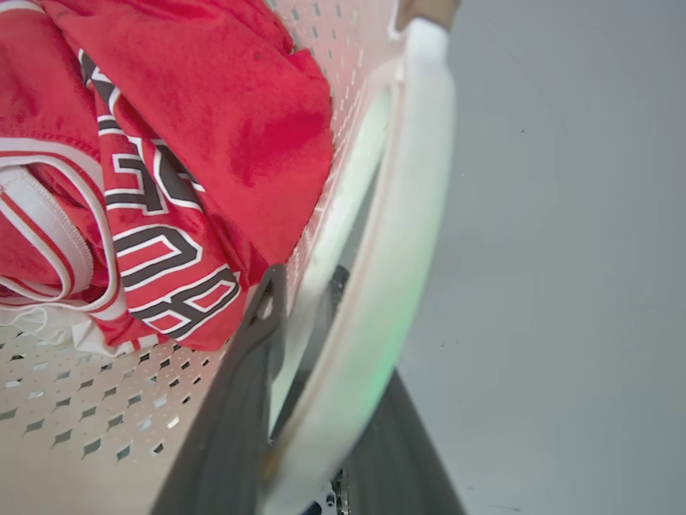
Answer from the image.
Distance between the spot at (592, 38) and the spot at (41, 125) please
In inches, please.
18.5 in

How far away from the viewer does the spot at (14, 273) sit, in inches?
6.5 in

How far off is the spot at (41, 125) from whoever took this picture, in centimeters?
16.2 cm

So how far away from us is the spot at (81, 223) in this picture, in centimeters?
17.0 cm

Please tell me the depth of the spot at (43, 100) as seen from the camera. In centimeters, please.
16.2 cm

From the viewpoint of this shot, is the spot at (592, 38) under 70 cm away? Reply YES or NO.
YES

